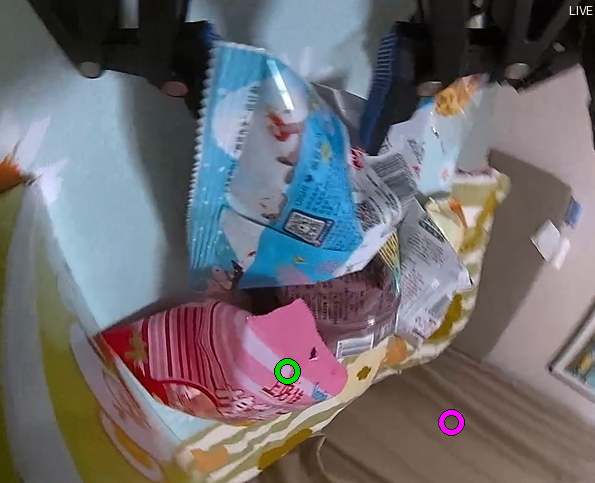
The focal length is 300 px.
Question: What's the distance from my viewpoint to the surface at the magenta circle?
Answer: Depth: 49.9 inches.

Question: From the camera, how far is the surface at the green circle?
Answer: 5.6 inches.

